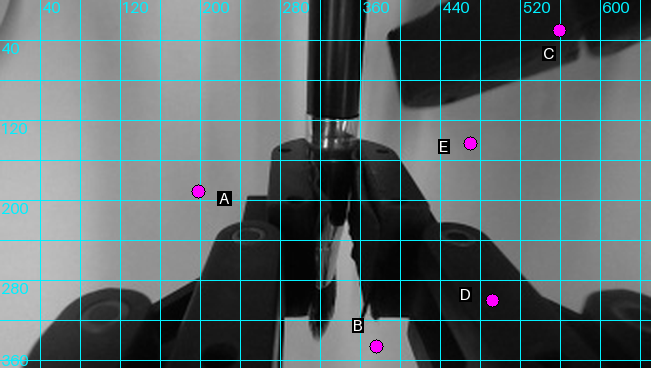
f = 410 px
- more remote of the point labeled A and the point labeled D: The point labeled A.
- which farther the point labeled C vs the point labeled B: The point labeled B.
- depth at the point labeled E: 15.2 cm.
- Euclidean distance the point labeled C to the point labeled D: 6.4 cm.
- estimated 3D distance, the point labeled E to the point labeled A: 10.3 cm.
